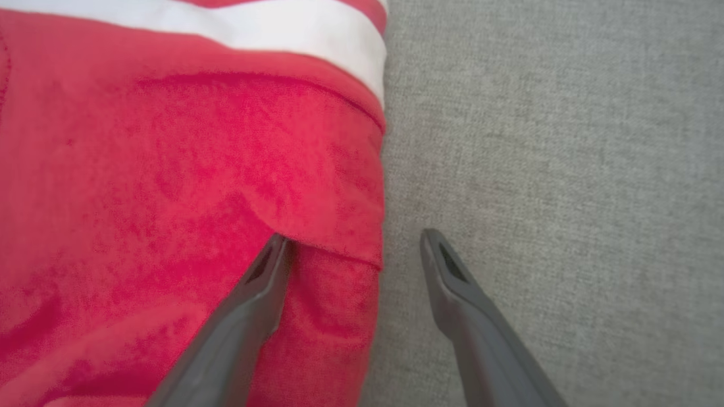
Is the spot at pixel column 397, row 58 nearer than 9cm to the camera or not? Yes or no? no
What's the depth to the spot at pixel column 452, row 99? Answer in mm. approx. 121mm
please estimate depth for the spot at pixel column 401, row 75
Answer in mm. approx. 129mm
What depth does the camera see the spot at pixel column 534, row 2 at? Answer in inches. approx. 4.8in
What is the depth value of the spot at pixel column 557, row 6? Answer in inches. approx. 4.7in
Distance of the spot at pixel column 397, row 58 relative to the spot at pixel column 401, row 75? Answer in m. approx. 0.008m
